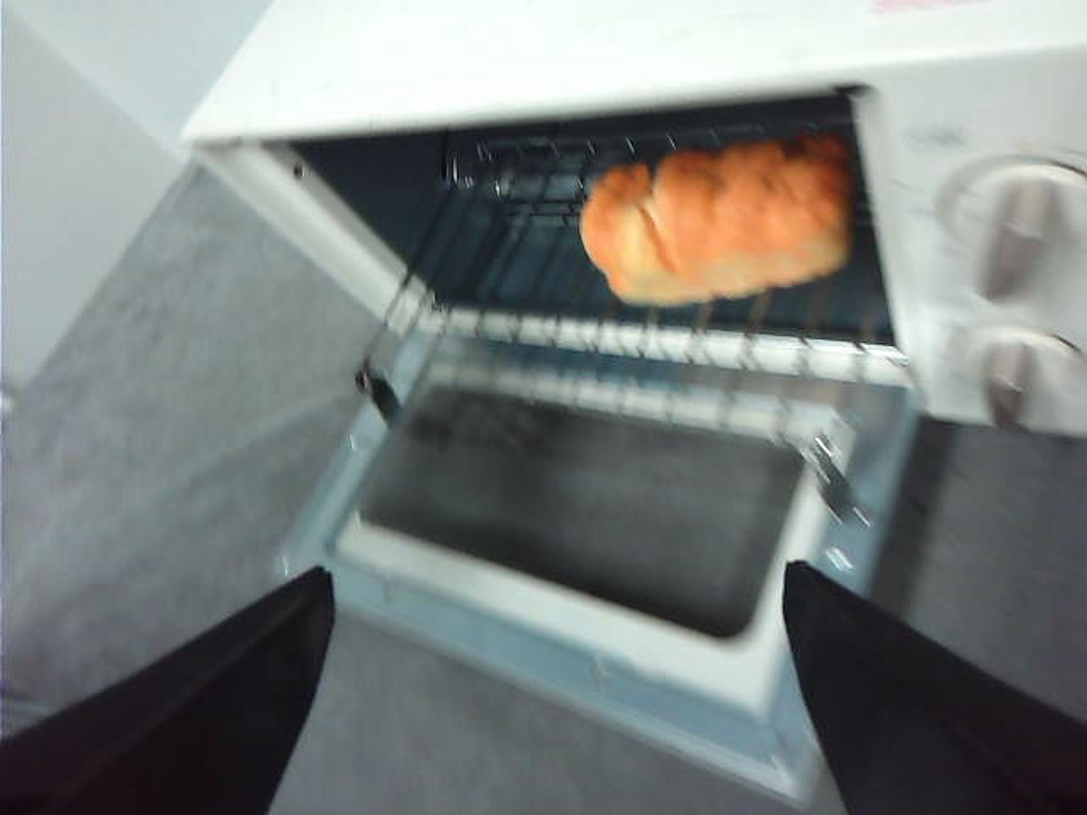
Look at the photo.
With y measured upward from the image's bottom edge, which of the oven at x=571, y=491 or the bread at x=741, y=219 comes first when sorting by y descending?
the bread

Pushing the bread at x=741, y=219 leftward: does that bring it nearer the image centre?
yes

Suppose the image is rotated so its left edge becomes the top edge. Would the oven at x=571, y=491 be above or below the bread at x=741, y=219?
above

